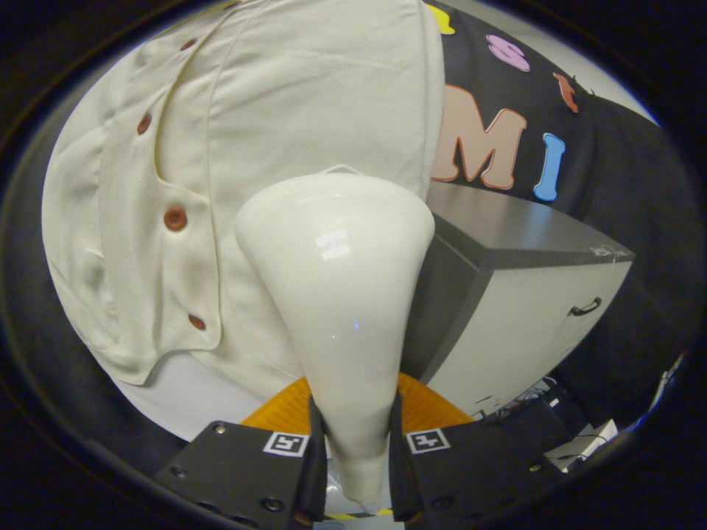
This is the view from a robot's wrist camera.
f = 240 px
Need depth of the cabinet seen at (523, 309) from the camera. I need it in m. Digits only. 0.179
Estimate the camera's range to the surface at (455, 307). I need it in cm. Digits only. 15.1
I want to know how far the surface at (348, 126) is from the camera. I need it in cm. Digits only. 11.3
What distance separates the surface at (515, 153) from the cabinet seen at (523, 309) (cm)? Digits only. 63.3
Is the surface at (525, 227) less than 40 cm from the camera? yep
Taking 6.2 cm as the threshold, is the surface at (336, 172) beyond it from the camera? yep
